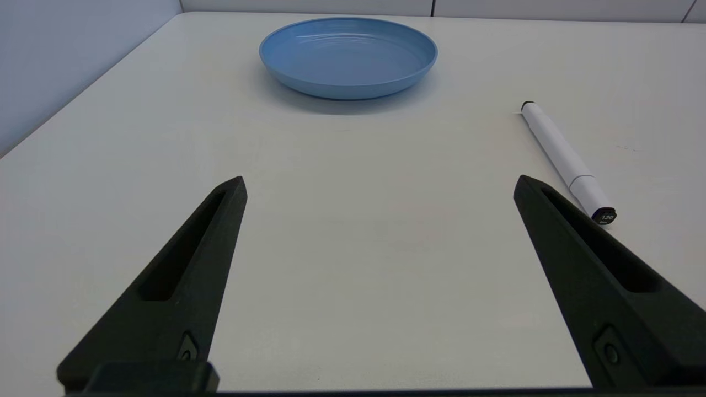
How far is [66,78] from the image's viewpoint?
1.223 feet

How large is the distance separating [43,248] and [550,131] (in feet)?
1.285

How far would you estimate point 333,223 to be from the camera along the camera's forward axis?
0.245m

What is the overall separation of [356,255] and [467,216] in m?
0.086

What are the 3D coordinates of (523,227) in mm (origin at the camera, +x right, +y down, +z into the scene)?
(114, 17, 244)

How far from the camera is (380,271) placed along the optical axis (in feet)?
0.711

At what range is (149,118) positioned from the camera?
345 mm

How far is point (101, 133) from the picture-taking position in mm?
326

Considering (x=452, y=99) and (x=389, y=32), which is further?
(x=389, y=32)

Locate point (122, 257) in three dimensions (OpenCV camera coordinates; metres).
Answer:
(-0.148, 0.034, 0.222)

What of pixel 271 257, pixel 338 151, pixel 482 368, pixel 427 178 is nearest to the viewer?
pixel 482 368

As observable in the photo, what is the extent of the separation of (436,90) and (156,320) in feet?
1.247

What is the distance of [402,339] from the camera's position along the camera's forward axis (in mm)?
185

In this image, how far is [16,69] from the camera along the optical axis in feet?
1.055

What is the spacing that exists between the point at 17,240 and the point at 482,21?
24.76 inches

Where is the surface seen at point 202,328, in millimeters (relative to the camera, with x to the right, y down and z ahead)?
(-36, 29, 82)

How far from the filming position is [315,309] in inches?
7.76

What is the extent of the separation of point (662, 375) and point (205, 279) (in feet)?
0.307

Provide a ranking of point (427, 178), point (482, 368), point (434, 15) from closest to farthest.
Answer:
point (482, 368), point (427, 178), point (434, 15)

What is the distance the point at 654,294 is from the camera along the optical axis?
0.072 metres

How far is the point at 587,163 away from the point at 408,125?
15.7 cm

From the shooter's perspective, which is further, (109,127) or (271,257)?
(109,127)
